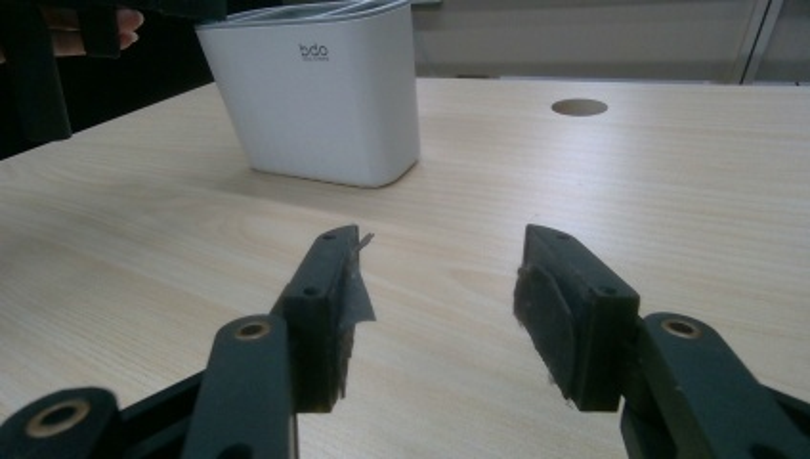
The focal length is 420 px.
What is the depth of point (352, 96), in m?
0.253
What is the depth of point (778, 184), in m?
0.245
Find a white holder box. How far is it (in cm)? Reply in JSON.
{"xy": [310, 62], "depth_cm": 25.1}
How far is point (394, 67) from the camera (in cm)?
26.0
